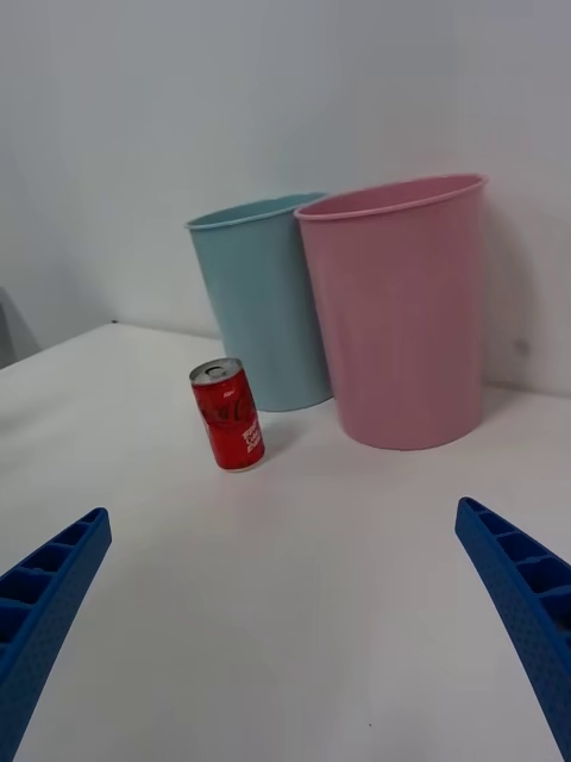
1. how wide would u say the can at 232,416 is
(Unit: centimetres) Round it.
approx. 5 cm
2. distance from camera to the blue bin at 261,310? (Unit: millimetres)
approx. 498 mm
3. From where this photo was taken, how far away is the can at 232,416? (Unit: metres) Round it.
approx. 0.44 m
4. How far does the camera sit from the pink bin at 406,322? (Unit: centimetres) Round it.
approx. 38 cm
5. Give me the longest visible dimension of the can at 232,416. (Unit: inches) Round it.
approx. 4 in
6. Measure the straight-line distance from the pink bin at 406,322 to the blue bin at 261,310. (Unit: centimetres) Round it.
approx. 17 cm
